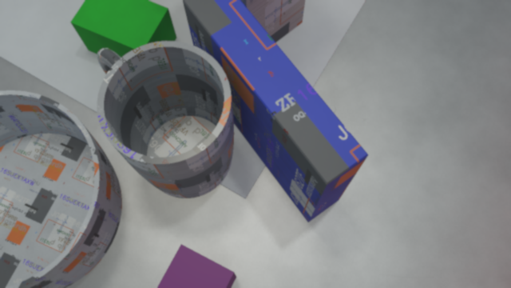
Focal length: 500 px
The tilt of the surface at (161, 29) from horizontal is 89 deg.
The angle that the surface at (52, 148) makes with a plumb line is 90 deg.
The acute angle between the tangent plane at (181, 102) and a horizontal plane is 86 deg.
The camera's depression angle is 71 deg.
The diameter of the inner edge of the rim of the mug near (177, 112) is 0.074 m.
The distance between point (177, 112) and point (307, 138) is 0.152 m.
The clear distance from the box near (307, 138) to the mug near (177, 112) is 0.005 m.
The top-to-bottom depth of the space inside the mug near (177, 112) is 0.104 m.
